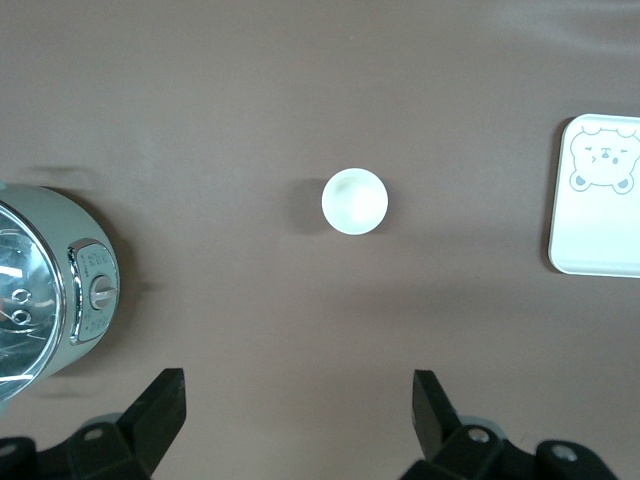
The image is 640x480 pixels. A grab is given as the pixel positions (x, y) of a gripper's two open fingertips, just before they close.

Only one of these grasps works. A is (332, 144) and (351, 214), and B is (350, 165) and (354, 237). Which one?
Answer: B

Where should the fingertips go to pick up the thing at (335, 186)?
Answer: [[348, 165], [354, 237]]

